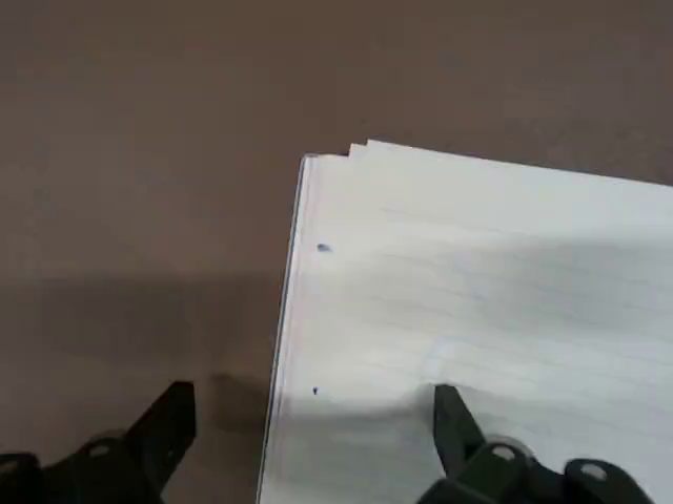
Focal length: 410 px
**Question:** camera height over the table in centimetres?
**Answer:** It's 15.2 cm up.

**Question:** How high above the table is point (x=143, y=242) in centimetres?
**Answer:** It's 0.0 cm up.

